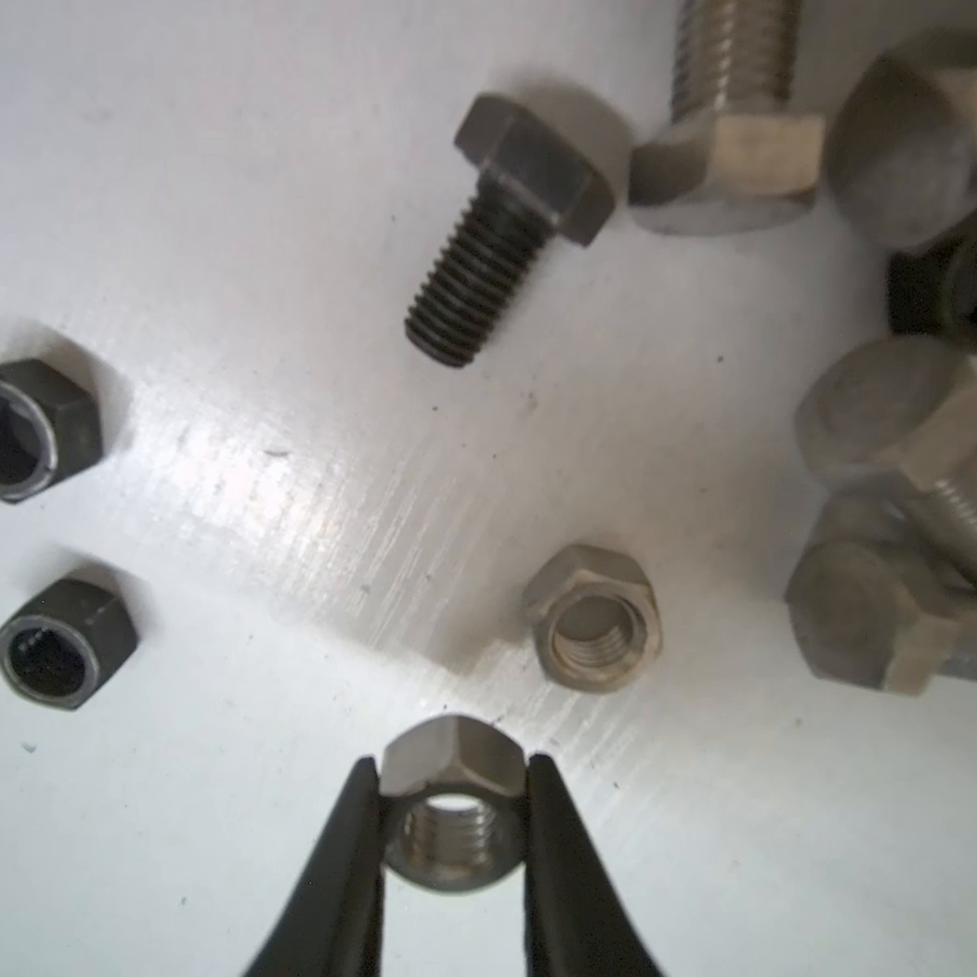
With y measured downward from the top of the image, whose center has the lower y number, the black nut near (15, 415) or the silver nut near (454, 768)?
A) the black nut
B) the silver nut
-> A
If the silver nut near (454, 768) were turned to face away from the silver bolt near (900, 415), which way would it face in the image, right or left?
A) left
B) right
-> A
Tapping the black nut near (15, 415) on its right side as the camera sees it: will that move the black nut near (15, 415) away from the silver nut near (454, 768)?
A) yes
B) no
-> A
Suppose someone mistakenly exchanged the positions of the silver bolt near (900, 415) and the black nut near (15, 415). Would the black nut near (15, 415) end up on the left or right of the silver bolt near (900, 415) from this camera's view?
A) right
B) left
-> A
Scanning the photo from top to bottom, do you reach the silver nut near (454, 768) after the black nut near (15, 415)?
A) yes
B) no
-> A
